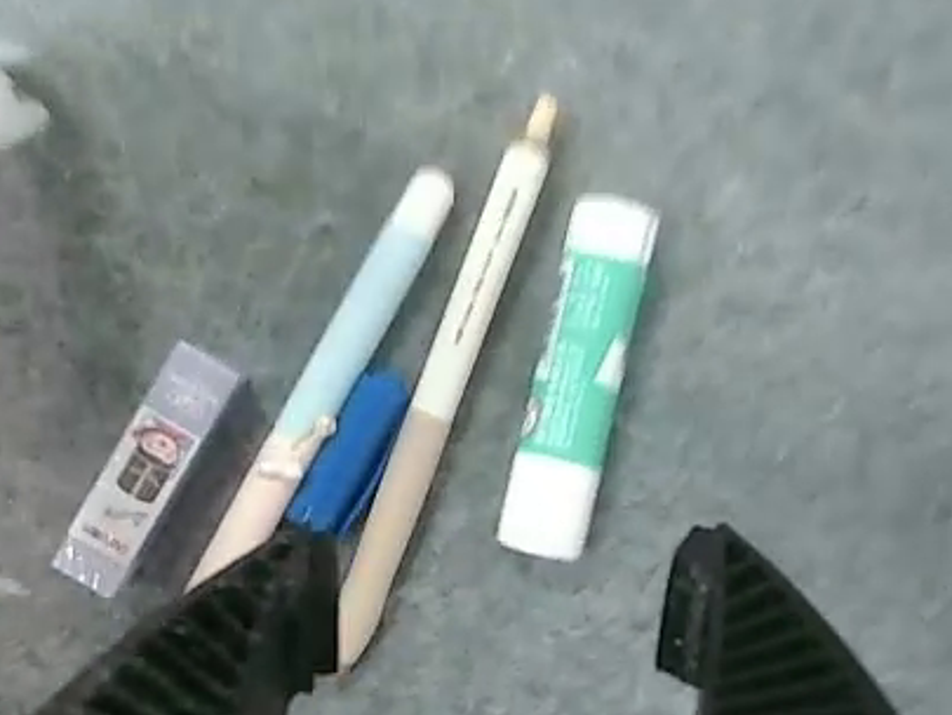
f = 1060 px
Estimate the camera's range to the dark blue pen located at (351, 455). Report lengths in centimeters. roughly 24.0 cm
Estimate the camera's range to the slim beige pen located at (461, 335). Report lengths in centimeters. roughly 24.0 cm
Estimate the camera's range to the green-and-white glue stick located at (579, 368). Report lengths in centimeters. roughly 23.3 cm
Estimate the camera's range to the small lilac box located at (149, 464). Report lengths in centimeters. roughly 23.6 cm
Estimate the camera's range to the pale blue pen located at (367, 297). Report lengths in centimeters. roughly 24.0 cm
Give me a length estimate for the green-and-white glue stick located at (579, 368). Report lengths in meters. roughly 0.080 m
